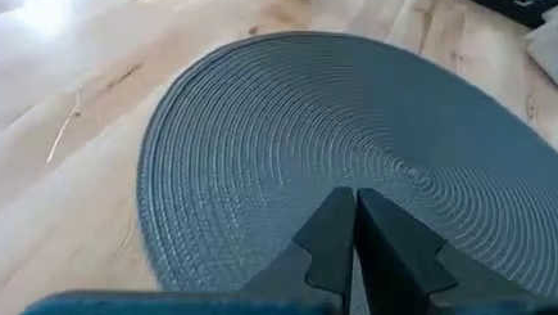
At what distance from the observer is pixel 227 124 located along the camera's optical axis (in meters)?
0.302

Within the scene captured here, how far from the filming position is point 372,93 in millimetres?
370

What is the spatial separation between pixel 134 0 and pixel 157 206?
0.227 meters

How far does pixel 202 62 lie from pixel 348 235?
292mm

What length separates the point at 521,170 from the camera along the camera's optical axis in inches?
13.61

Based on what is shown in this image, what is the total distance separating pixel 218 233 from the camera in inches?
9.51

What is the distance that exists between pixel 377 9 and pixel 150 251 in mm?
416

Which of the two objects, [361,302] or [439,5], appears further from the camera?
[439,5]

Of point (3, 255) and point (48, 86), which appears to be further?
point (48, 86)

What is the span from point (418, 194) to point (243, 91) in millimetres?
156

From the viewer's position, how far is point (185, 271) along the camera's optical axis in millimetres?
222

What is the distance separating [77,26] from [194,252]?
0.220 metres

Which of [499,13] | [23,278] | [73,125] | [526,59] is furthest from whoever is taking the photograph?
[499,13]

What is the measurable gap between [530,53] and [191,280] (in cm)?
53.7

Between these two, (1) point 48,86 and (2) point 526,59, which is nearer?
(1) point 48,86

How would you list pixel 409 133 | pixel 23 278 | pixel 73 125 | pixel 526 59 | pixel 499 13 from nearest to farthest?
pixel 23 278 → pixel 73 125 → pixel 409 133 → pixel 526 59 → pixel 499 13

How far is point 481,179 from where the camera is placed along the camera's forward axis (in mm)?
324

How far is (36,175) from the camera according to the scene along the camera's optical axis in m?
0.240

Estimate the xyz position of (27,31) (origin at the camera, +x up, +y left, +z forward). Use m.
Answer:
(0.094, 0.186, 0.319)

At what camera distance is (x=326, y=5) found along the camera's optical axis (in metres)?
0.475

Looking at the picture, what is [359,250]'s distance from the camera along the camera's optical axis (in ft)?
0.309

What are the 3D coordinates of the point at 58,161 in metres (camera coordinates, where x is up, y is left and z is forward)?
(-0.002, 0.126, 0.250)

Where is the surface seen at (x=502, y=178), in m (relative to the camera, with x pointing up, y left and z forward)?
(-0.017, -0.186, 0.332)
